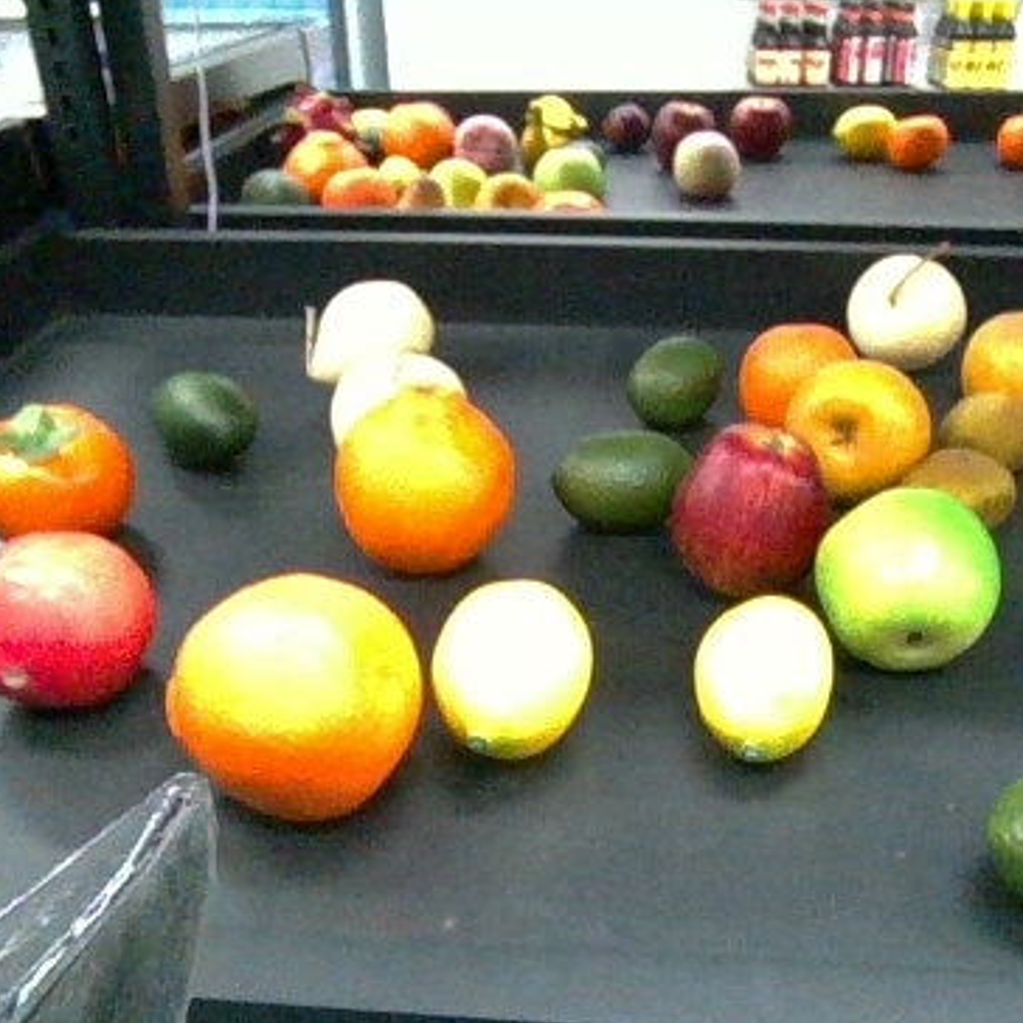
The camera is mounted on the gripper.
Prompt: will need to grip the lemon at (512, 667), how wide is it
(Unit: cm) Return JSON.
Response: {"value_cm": 7.1}

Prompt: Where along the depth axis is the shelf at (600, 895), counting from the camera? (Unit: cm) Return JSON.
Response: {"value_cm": 42.5}

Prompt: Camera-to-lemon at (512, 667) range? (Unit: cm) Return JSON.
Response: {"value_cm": 47.1}

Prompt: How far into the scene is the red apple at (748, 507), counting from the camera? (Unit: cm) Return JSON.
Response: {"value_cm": 57.5}

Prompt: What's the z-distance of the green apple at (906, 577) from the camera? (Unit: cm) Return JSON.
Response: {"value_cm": 51.9}

